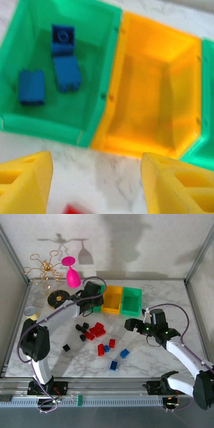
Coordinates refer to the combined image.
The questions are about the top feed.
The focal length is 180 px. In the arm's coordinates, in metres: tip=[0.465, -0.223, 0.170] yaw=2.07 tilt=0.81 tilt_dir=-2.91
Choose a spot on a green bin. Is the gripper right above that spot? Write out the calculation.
Green bin: pixel (2, 121)
Spot straight below the gripper: (67, 154)
Offset right in the image ~ -0.078 m
Offset up in the image ~ 0.037 m
Image right, in the arm's axes = (cos(yaw), sin(yaw)) = (cos(2.07), sin(2.07)) = (-0.479, 0.878)
Image up, in the arm's axes = (-sin(yaw), cos(yaw)) = (-0.878, -0.479)
Move = offset right * image right + offset up * image up = -0.078 * (-0.479, 0.878) + 0.037 * (-0.878, -0.479) = (0.005, -0.086) m
Target = tip + move = (0.465, -0.223) + (0.005, -0.086) = (0.470, -0.309) m
Distance to move = sqrt(0.005**2 + (-0.086)**2) = 0.086 m
Lined up (within 0.02 m)? 0.086 >= 0.02, so no
